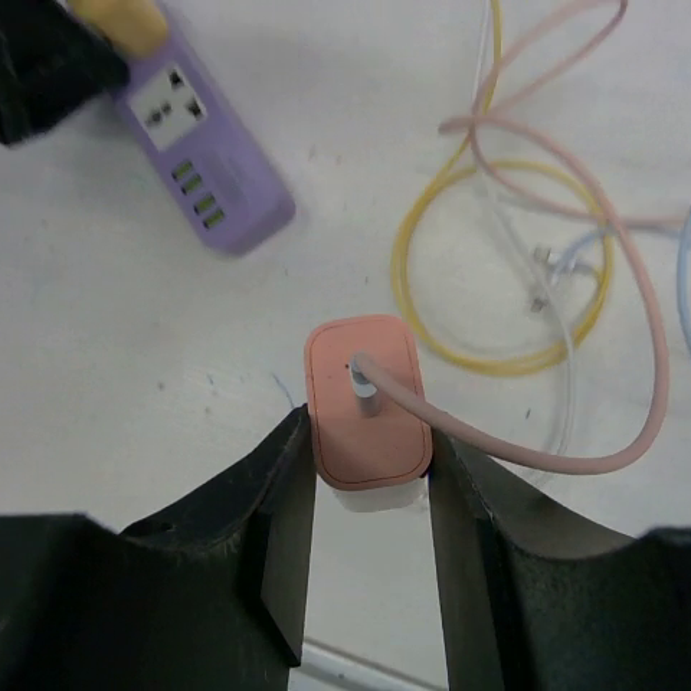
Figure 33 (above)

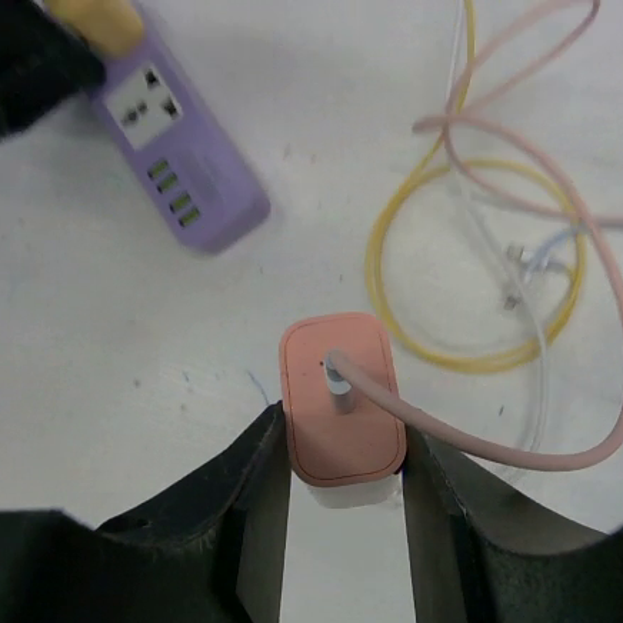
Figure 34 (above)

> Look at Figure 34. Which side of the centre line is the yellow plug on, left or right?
left
